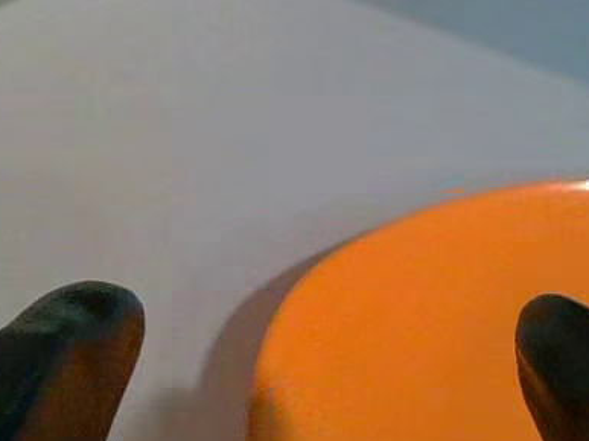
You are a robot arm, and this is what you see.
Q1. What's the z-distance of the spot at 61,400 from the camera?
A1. 0.069 m

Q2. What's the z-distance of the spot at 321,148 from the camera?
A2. 0.243 m

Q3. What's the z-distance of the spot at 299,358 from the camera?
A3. 0.163 m

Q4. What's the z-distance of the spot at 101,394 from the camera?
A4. 0.084 m

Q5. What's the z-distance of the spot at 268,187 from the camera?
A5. 0.223 m

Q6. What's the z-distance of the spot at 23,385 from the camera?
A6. 0.065 m

